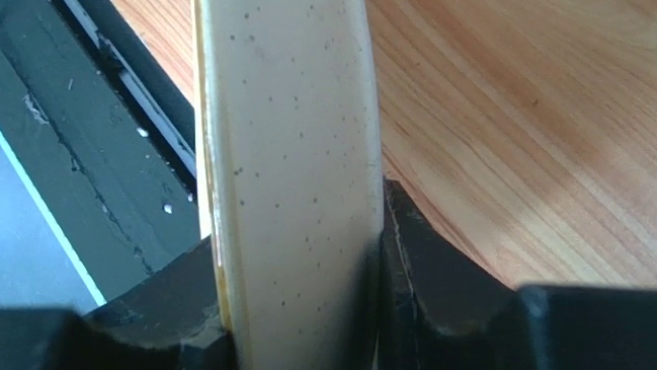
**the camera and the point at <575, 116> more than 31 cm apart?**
no

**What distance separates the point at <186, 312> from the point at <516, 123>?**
17.0 cm

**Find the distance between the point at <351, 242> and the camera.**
9.9 cm

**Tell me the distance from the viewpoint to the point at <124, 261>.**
39.3 cm

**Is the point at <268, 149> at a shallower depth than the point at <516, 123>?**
yes

